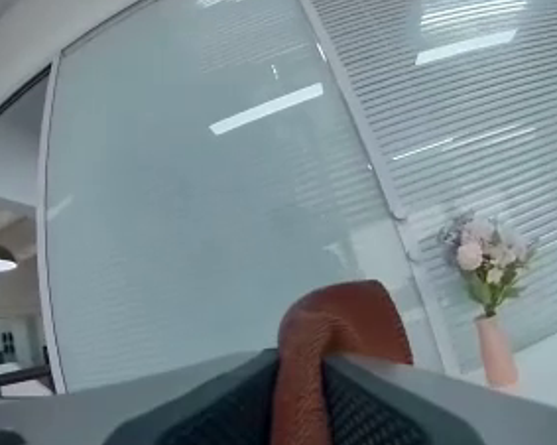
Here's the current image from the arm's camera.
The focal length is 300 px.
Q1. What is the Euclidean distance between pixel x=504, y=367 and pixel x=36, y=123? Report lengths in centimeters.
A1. about 218.5 cm

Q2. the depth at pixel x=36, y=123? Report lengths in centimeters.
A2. about 138.9 cm

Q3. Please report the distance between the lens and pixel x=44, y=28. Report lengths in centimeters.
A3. about 129.6 cm

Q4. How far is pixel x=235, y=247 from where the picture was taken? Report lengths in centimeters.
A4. about 74.2 cm

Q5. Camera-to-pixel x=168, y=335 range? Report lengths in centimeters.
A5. about 74.7 cm

